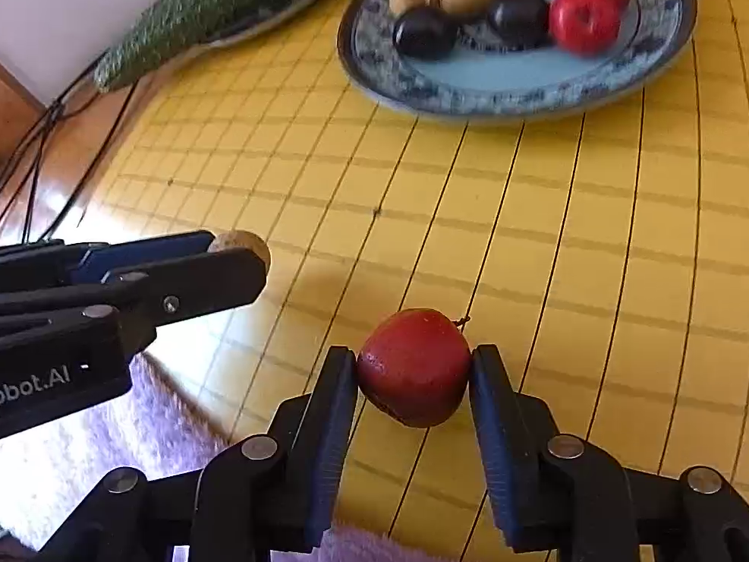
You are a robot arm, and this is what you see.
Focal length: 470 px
What does the red fruit located at (413, 365) measure across? Answer: ~2.8cm.
When you look at this picture and think about how far things are from the camera, which would you say is nearer, the plate located at (627, 61) or the red fruit located at (413, 365)? Answer: The red fruit.
Please report the distance between the lens and the yellow grid board located at (643, 261). Answer: ~13.9cm.
I want to know how far the red fruit located at (413, 365) is from the yellow grid board located at (643, 261). Answer: ~8.4cm.
